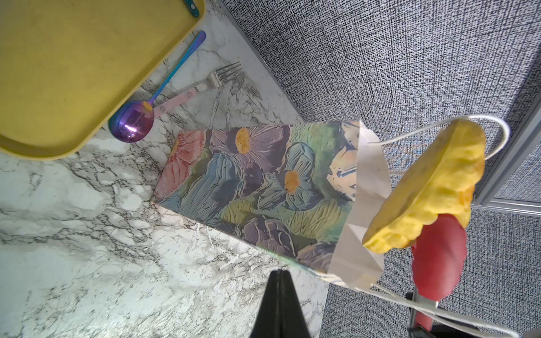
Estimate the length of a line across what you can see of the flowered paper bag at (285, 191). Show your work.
Actual size ~ 9.8 cm
Edges: (261, 247), (316, 123)
Size in pixels = sqrt((316 - 261)**2 + (247 - 123)**2) = 136 px
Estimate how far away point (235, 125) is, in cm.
37.6
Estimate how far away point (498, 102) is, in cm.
37.9
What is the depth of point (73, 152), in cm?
19.9
